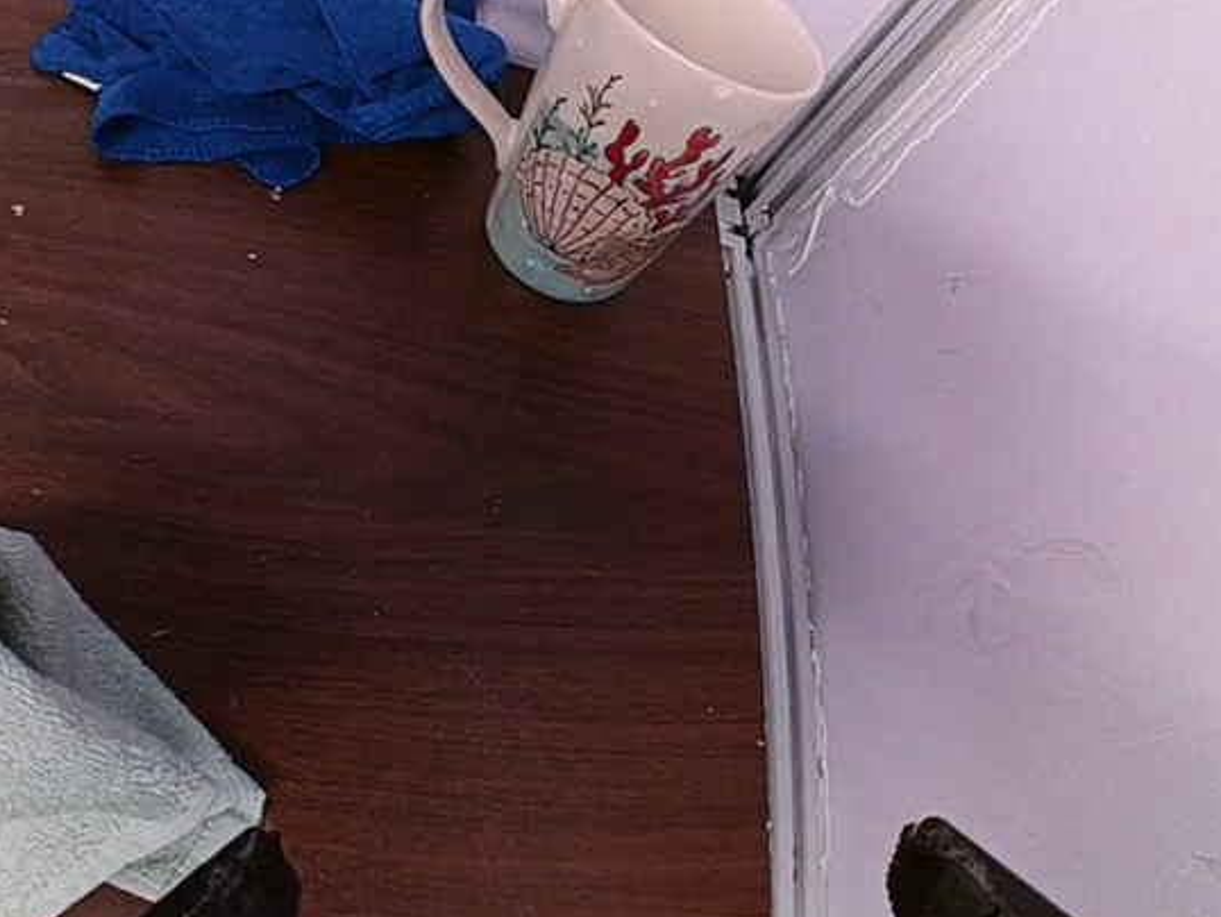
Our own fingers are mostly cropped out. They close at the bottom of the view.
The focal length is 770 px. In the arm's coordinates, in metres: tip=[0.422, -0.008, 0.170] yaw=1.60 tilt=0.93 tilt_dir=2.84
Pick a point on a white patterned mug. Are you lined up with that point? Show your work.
White patterned mug: pixel (677, 66)
Going straight down, the gripper lands at: (403, 837)
Gap right in the image ≈ 0.037 m
Gap up in the image ≈ 0.207 m
Image right, in the arm's axes = (cos(yaw), sin(yaw)) = (cos(1.60), sin(1.60)) = (-0.029, 1.000)
Image up, in the arm's axes = (-sin(yaw), cos(yaw)) = (-1.000, -0.029)
Move = gap right * image right + gap up * image up = 0.037 * (-0.029, 1.000) + 0.207 * (-1.000, -0.029) = (-0.208, 0.031) m
Target = tip + move = (0.422, -0.008) + (-0.208, 0.031) = (0.214, 0.023) m
Length of the move = sqrt((-0.208)^2 + 0.031^2) = 0.210 m
Lined up (within 0.02 m)? 0.210 >= 0.02, so no
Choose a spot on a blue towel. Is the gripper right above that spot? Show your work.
Blue towel: pixel (248, 44)
Going straight down, the gripper lands at: (403, 837)
Gap right in the image ≈ -0.105 m
Gap up in the image ≈ 0.278 m
Image right, in the arm's axes = (cos(yaw), sin(yaw)) = (cos(1.60), sin(1.60)) = (-0.029, 1.000)
Image up, in the arm's axes = (-sin(yaw), cos(yaw)) = (-1.000, -0.029)
Move = gap right * image right + gap up * image up = -0.105 * (-0.029, 1.000) + 0.278 * (-1.000, -0.029) = (-0.275, -0.113) m
Target = tip + move = (0.422, -0.008) + (-0.275, -0.113) = (0.147, -0.121) m
Length of the move = sqrt((-0.275)^2 + (-0.113)^2) = 0.297 m
Lined up (within 0.02 m)? 0.297 >= 0.02, so no
